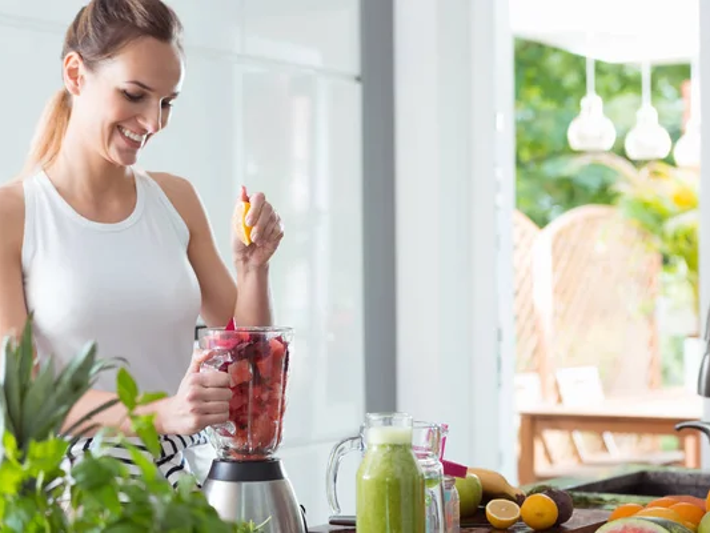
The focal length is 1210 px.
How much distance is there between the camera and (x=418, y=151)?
3.82 m

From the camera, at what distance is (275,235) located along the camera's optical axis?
5.57ft

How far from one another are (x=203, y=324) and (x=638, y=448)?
7.16m

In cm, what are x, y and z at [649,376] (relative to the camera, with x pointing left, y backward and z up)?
(-225, -921, -84)

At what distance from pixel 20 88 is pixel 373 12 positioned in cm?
139

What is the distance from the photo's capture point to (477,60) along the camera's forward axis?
3930 mm

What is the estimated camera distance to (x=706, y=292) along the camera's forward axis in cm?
352

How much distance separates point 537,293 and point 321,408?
4296 mm

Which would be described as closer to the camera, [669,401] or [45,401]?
[45,401]

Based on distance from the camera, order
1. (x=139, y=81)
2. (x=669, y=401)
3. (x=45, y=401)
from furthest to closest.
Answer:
(x=669, y=401)
(x=139, y=81)
(x=45, y=401)

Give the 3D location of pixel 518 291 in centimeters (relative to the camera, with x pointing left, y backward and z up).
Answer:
(-108, -799, -16)

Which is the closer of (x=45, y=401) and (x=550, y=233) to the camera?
(x=45, y=401)

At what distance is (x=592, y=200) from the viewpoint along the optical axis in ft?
37.0

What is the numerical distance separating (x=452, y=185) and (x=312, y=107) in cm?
55

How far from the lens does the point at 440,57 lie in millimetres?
3814

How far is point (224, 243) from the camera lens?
3275 mm

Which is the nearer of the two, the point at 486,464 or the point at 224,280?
the point at 224,280

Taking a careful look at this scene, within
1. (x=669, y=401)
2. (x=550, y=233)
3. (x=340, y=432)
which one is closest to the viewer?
(x=340, y=432)

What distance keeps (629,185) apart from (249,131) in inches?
299

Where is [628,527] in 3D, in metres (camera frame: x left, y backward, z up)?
(-0.30, -1.33, -0.29)

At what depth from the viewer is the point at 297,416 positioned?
352cm

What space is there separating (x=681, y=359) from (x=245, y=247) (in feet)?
29.8

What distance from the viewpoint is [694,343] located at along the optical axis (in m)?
6.60
